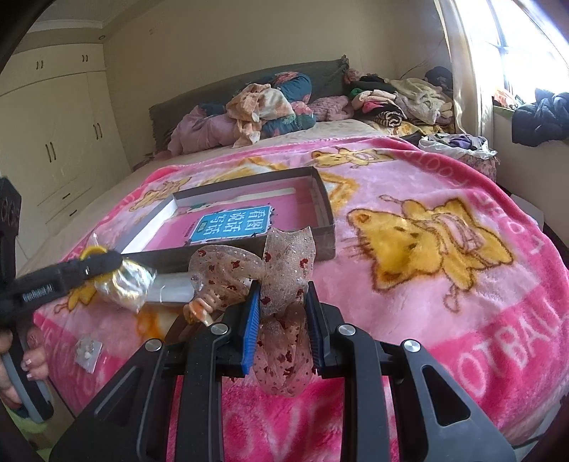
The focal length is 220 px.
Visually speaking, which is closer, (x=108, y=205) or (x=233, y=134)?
(x=108, y=205)

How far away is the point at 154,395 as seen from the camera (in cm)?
4.3

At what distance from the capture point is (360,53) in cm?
158.3

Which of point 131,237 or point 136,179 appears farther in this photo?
point 136,179

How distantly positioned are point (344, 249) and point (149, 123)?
9.383 feet

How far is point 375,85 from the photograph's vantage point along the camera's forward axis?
4.428 ft

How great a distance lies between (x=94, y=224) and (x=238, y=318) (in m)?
0.898

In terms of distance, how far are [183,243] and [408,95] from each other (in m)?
1.798

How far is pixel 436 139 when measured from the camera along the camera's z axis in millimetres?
1111

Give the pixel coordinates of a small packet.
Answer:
(87, 350)

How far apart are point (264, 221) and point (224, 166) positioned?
43.7cm

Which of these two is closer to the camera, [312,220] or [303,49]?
[312,220]

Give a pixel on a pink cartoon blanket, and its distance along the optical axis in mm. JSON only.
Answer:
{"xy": [426, 302], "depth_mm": 146}

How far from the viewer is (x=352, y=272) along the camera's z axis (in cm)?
20.0

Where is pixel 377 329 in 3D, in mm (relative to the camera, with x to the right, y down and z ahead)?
(70, 72, 141)

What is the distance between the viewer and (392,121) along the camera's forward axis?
49.90 inches

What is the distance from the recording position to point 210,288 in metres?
0.128

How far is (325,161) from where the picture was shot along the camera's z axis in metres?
0.527

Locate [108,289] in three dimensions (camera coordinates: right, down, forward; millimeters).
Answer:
(-159, 51, 148)
